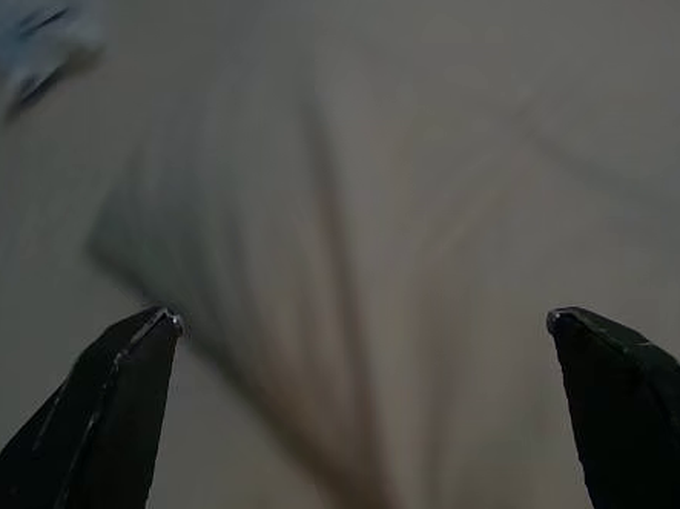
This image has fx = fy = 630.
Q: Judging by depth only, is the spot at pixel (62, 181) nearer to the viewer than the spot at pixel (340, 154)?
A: No.
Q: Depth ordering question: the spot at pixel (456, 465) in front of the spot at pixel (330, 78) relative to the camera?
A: Yes.
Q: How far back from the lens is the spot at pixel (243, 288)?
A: ~333mm.
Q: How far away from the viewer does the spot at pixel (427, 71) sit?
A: ~340mm.
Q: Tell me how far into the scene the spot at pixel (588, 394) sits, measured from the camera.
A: ~99mm.
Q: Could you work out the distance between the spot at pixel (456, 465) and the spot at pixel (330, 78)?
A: ~217mm.
